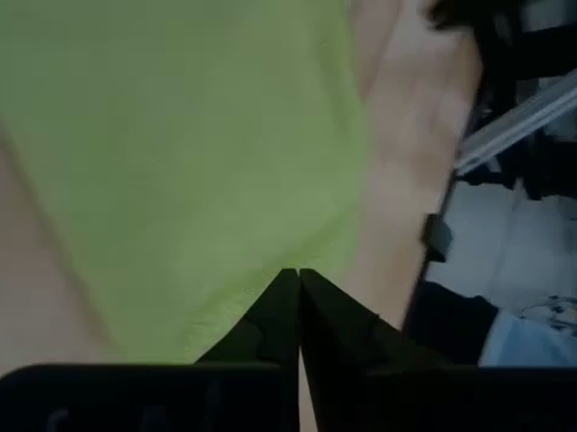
Question: How far does the camera sit from the point at x=72, y=227? Round it. Spell it out.
Answer: Thirteen centimetres.

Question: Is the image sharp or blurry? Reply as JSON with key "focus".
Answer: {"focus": "blurry"}

Question: what depth is the point at x=149, y=315 at
Round it. Spell it out.
Answer: Fifteen centimetres.

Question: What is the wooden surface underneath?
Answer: A green cloth

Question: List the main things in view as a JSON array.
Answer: ["green cloth", "wooden table", "black gripper", "black and silver frame", "pale floor"]

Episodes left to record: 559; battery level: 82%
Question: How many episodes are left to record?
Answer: There are 559 episodes left to record.

Question: Estimate depth: the green cloth @ x=179, y=157. Round it. Spell it out.
Answer: Fifteen centimetres.

Question: Please report the distance between the lens and the point at x=66, y=258. Round it. Spell it out.
Answer: Thirteen centimetres.

